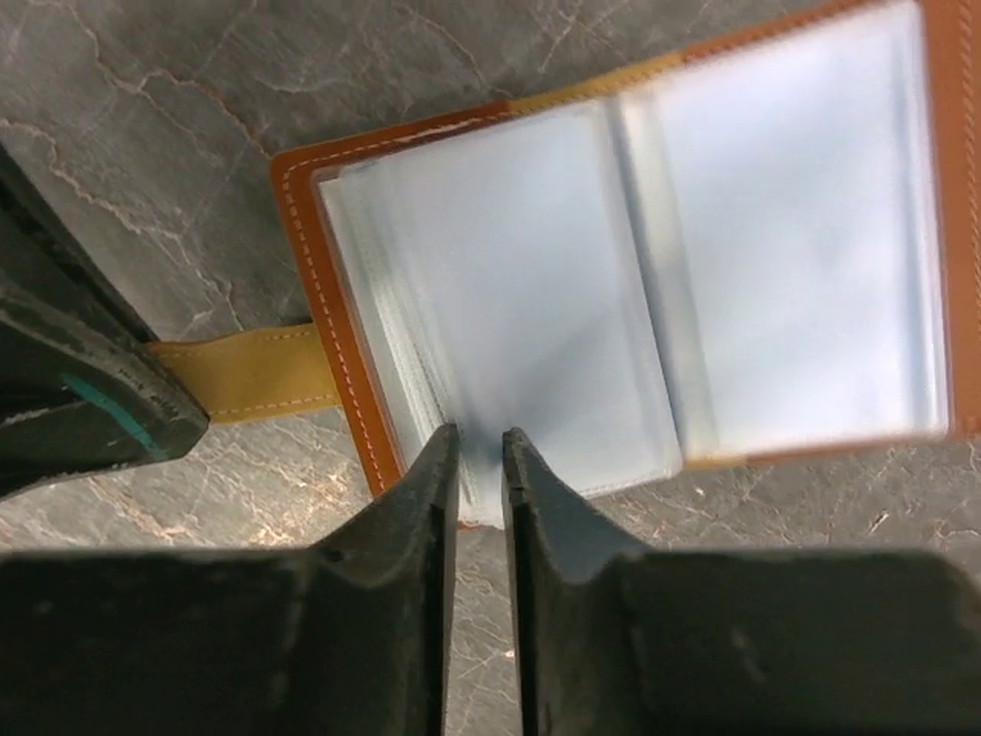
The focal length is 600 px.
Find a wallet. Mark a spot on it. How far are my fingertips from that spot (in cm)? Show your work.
Where the fingertips would meet: at (479, 441), depth ≈ 14.9 cm
Wallet: at (696, 256), depth ≈ 14.8 cm
Forward = object depth - fingertip depth = 14.8 - 14.9 = -0.1 cm
Right of the fingertips ≈ 5.4 cm
Down from the fingertips ≈ -4.6 cm
Straight-line distance = √(forward² + right² + down²) = √((-0.1)² + 5.4² + (-4.6)²) = 7.1 cm
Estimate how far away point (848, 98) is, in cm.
14.1
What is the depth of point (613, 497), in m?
0.17
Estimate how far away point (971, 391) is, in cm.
15.4
